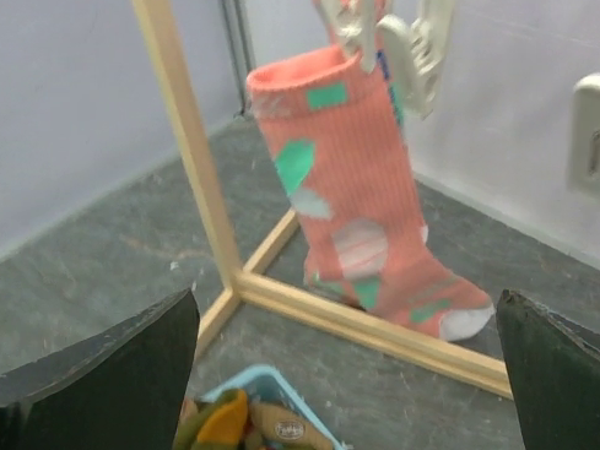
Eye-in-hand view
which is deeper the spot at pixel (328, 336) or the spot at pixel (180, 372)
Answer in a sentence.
It's the spot at pixel (328, 336).

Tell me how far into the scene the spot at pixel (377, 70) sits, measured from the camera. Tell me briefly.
Close to 0.295 meters.

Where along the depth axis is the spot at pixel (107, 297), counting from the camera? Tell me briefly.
About 0.646 meters from the camera.

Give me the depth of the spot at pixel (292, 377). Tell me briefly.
Maybe 0.538 meters.

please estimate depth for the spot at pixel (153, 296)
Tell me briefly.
Close to 0.639 meters.

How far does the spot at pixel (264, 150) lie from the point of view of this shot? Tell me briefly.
Roughly 0.834 meters from the viewpoint.

